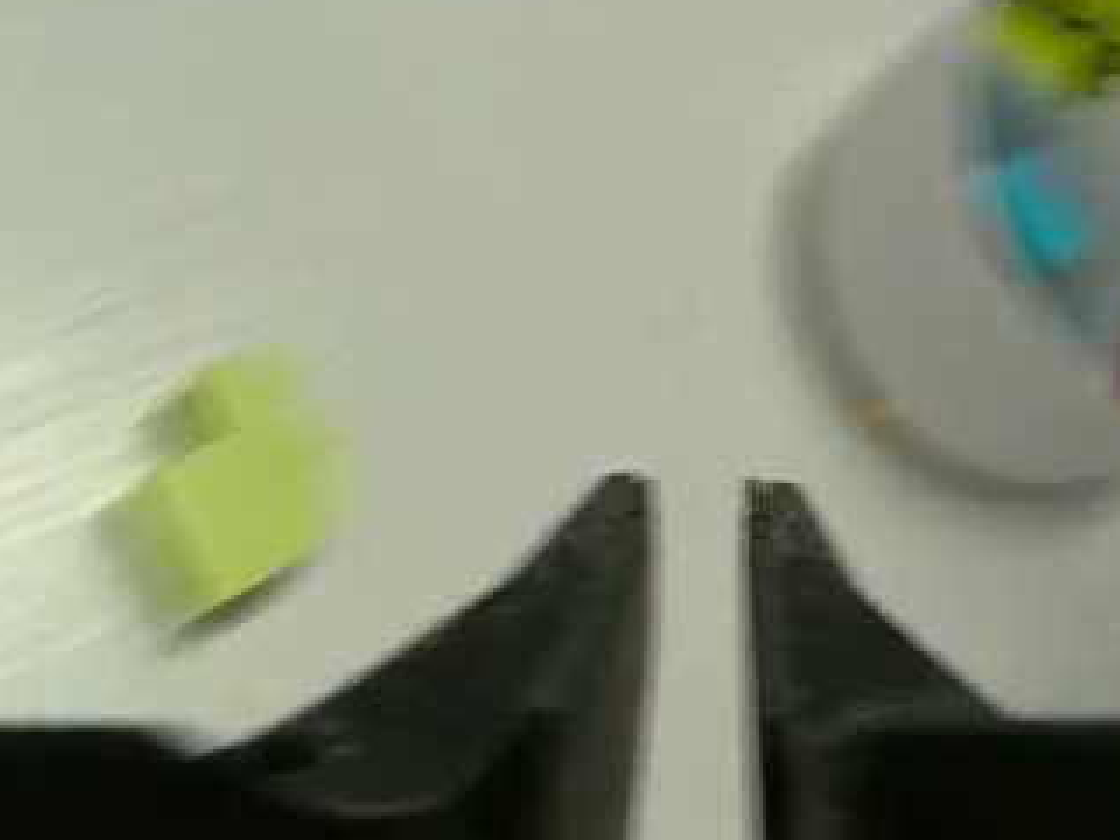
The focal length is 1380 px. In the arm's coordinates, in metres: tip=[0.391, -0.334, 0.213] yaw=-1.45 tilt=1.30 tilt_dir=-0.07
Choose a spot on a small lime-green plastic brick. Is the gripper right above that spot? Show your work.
Small lime-green plastic brick: at (232, 509)
Going straight down, the gripper lands at: (236, 689)
Error right in the image: about -0.013 m
Error up in the image: about 0.034 m
Image right, in the arm's axes = (cos(yaw), sin(yaw)) = (cos(-1.45), sin(-1.45)) = (0.121, -0.993)
Image up, in the arm's axes = (-sin(yaw), cos(yaw)) = (0.993, 0.121)
Move = error right * image right + error up * image up = -0.013 * (0.121, -0.993) + 0.034 * (0.993, 0.121) = (0.032, 0.017) m
New position = tip + move = (0.391, -0.334) + (0.032, 0.017) = (0.423, -0.317) m
Length of the move = sqrt(0.032^2 + 0.017^2) = 0.036 m
Lined up (within 0.02 m)? 0.036 >= 0.02, so no
